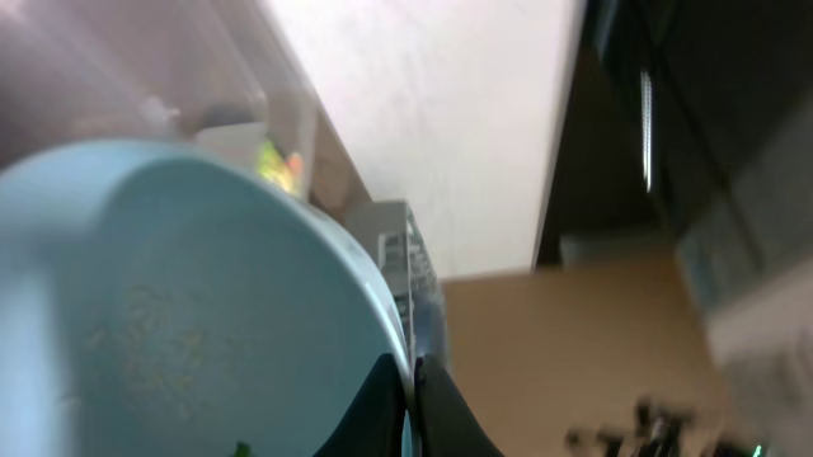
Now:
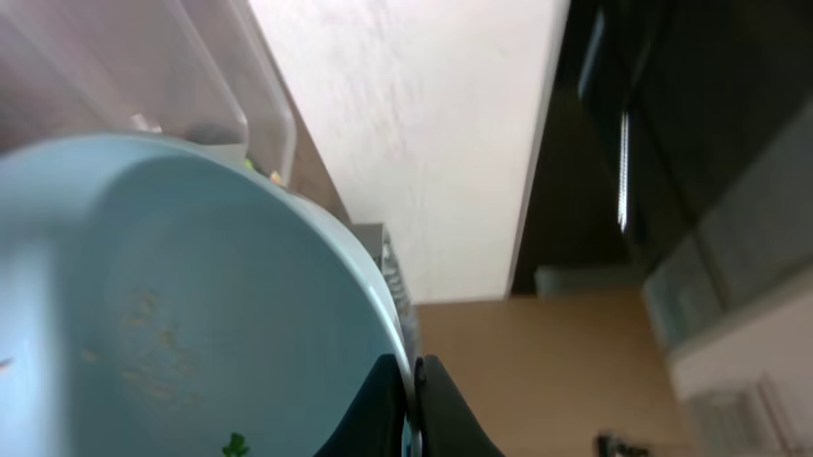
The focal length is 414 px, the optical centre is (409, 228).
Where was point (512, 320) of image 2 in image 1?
[539, 291]
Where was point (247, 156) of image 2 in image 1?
[267, 135]
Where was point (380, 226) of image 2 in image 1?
[402, 203]
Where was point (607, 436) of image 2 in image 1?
[647, 403]
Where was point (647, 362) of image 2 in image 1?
[680, 327]
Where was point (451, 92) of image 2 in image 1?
[469, 57]
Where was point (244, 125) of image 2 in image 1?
[263, 100]
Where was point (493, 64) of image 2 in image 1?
[512, 24]
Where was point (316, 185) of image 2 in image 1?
[335, 165]
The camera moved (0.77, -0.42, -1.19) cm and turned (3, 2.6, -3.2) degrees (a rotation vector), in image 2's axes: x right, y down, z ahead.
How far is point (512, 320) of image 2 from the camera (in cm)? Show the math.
Same point in image 1: (539, 291)
Lens distortion: small
With the camera's turn undone = (539, 291) rotated by (-3, -2.6, 3.2) degrees = (516, 319)
Parallax in x = 516 - 512 = 4 px, too small to triangulate
Estimated depth ≈ 123.6 cm
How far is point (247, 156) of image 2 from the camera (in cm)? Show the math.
Same point in image 1: (267, 135)
Lens distortion: small
With the camera's turn undone = (267, 135) rotated by (-3, -2.6, 3.2) degrees = (252, 148)
Parallax in y = 148 - 156 = -8 px, too small to triangulate
Estimated depth ≈ 29.1 cm
